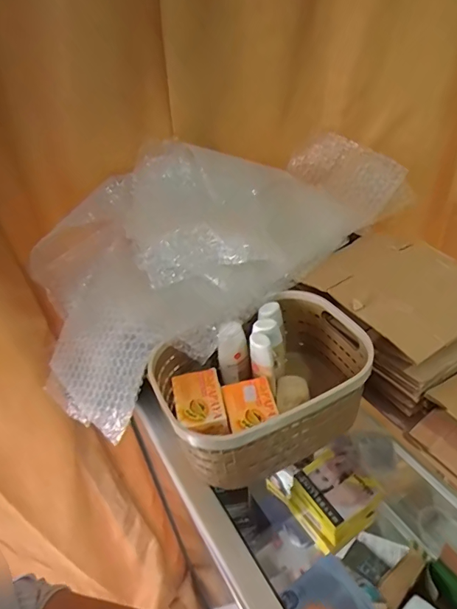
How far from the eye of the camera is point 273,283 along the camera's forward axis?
0.509 meters

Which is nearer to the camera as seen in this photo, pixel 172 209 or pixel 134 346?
pixel 134 346

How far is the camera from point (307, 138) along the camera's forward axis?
657 mm

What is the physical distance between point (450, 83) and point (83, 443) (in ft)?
2.602

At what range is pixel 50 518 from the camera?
0.723 metres

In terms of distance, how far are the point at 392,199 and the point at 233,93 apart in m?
0.267

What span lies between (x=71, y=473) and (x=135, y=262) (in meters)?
0.421

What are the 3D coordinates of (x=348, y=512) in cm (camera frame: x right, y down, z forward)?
(15.1, 26.1, 52.9)

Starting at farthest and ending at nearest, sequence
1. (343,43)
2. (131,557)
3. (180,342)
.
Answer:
(131,557) → (343,43) → (180,342)

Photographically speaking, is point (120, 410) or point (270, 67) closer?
point (120, 410)

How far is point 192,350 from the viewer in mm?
456

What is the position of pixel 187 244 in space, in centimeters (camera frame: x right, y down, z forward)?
(-5.0, -7.4, 51.7)

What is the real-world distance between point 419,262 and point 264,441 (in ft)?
0.954

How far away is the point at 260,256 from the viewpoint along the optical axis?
1.643 ft

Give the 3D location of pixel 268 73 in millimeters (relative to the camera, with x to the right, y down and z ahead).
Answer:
(55, -316, 576)

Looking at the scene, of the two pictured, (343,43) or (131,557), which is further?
(131,557)

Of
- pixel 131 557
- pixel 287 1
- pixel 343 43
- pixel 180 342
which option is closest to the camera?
pixel 180 342

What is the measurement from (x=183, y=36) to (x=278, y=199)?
0.236 m

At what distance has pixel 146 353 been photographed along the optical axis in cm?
45.7

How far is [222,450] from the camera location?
373mm

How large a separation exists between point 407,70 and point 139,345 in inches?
20.61

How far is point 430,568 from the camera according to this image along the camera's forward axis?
12.04 inches

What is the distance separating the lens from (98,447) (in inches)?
28.90
